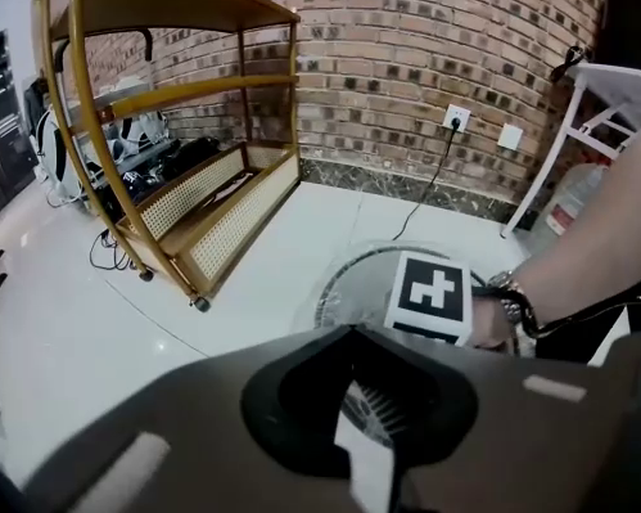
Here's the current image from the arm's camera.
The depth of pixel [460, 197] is 26.9 inches.
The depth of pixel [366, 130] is 25.1 inches.
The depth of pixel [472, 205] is 27.1 inches.
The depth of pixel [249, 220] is 21.6 inches.
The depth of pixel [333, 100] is 23.2 inches.
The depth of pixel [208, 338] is 16.3 inches.
